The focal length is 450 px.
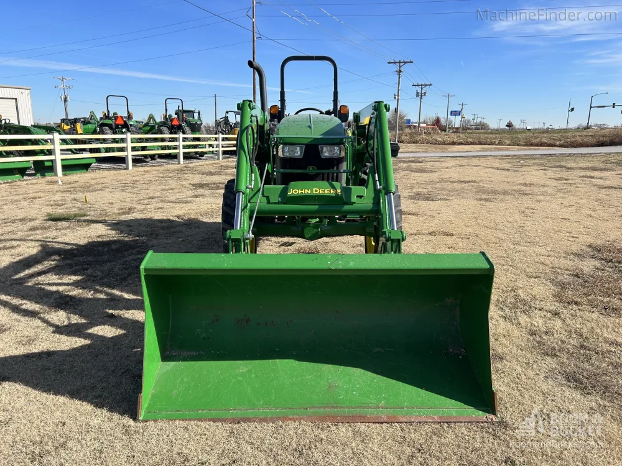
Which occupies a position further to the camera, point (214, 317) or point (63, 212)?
point (63, 212)

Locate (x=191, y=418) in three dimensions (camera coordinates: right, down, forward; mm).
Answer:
(-607, 946, 2301)

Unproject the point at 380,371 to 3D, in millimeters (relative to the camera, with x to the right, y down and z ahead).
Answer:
(391, 778, 2527)

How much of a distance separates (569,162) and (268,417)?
19637mm

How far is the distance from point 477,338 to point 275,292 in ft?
3.95

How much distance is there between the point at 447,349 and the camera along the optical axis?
267 cm

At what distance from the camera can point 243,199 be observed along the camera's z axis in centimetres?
365

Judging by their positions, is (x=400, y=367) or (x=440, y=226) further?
(x=440, y=226)

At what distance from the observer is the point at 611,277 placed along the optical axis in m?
4.38

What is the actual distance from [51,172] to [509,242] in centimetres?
1190

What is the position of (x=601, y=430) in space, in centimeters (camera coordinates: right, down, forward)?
(144, 98, 224)

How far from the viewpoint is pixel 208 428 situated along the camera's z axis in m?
2.26

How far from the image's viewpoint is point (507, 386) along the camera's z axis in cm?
262

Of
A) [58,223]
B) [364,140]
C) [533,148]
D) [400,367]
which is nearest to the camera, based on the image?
[400,367]

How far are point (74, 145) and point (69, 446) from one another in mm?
12585

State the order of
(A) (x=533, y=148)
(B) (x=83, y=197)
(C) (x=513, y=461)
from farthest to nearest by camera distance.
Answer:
(A) (x=533, y=148) → (B) (x=83, y=197) → (C) (x=513, y=461)

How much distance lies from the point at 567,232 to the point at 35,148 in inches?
473

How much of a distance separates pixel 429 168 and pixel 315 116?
1220cm

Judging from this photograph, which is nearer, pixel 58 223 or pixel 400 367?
pixel 400 367

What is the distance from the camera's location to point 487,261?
7.88ft

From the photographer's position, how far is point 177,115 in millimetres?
20156

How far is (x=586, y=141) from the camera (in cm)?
3416

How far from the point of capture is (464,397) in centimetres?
238
